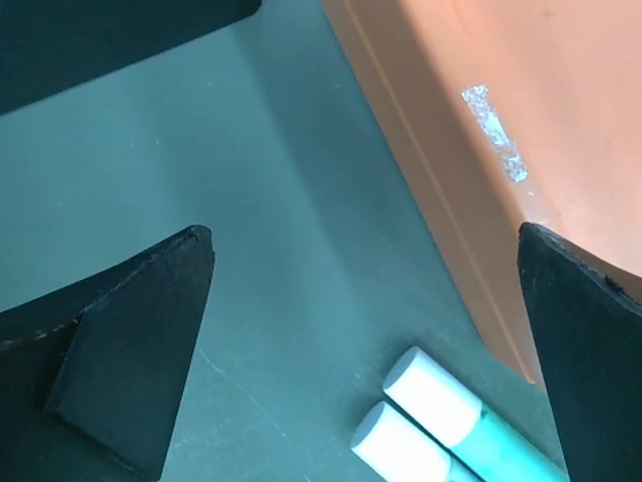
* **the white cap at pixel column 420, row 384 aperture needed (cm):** 2.9
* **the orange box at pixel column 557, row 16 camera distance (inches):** 7.1
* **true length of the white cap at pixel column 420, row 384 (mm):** 50
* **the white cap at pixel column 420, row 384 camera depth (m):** 0.275
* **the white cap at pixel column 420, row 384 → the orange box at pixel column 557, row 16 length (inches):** 7.6
